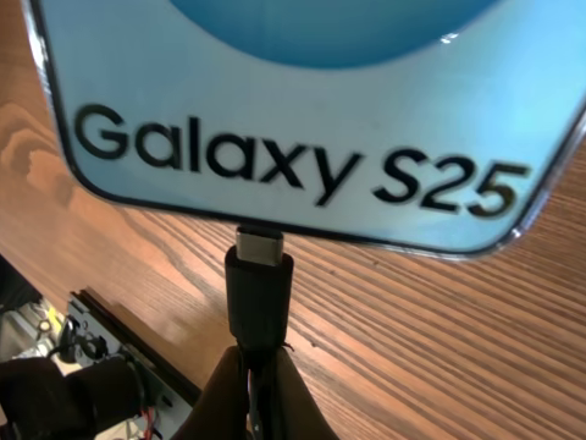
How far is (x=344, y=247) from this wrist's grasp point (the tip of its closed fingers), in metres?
0.21

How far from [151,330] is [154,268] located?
6.9 cm

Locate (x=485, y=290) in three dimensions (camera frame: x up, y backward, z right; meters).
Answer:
(-0.043, -0.255, 0.118)

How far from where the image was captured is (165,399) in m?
0.37

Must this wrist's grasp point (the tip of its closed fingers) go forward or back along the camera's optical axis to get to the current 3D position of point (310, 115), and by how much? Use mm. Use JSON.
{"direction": "back", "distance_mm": 42}

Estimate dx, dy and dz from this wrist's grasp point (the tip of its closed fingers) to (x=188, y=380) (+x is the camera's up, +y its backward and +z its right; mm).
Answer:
(-127, -294, -96)

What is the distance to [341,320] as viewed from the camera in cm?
30.4

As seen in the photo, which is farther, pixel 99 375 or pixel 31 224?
pixel 31 224

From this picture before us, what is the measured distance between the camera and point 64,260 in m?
0.50

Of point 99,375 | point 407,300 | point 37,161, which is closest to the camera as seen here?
point 407,300

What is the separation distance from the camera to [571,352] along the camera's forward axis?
9.25 inches

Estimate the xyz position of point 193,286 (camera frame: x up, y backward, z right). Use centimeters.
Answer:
(-6.5, -38.2, -9.8)

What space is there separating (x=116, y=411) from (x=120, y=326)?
4.45 inches

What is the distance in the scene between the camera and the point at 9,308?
196.9 cm

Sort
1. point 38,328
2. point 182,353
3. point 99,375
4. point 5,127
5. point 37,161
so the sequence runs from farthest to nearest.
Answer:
point 38,328 > point 5,127 > point 37,161 > point 182,353 > point 99,375

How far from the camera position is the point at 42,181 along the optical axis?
0.52 meters

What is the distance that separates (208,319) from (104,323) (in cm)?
14.1

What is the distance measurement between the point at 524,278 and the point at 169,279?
0.31 m

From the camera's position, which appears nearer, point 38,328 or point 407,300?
point 407,300

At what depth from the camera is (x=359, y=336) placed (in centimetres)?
29.7

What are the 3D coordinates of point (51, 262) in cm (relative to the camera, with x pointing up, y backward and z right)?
(-5.8, -51.7, -33.3)

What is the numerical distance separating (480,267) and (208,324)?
0.787 ft

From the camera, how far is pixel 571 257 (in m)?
0.23

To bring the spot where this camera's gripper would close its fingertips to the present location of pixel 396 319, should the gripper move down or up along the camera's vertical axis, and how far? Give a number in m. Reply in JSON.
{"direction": "down", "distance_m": 0.035}

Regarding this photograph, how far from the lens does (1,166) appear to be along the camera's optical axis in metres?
0.59

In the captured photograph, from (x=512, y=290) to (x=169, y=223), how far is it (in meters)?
0.30

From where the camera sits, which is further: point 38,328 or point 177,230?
point 38,328
